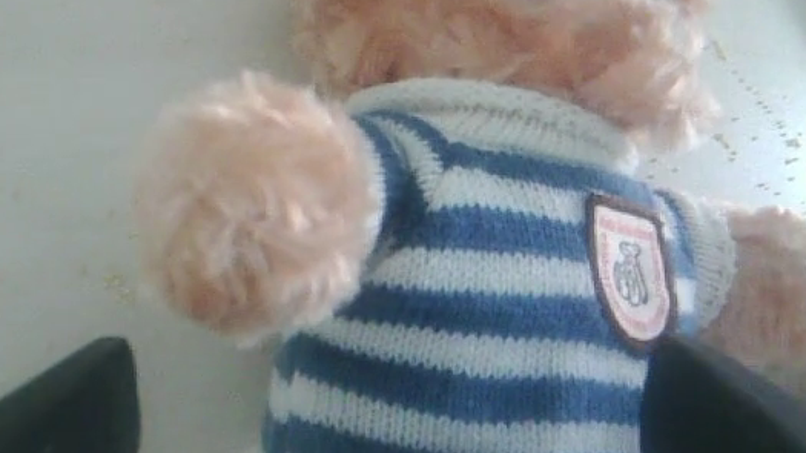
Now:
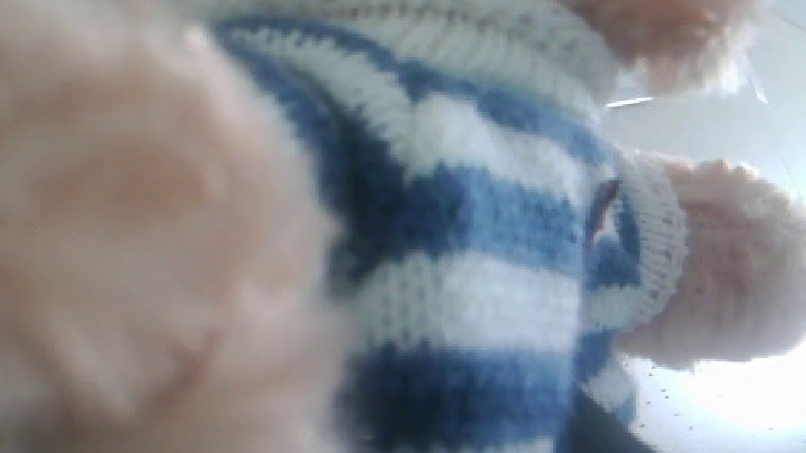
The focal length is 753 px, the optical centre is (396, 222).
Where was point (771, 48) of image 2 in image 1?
out of view
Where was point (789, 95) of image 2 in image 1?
out of view
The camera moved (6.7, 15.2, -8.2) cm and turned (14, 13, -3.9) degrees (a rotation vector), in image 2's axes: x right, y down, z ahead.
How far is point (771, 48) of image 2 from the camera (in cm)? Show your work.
In image 1: out of view, so can't triangulate
Depth ≈ 109.1 cm
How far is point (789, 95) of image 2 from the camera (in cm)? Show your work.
In image 1: out of view, so can't triangulate
Depth ≈ 103.4 cm
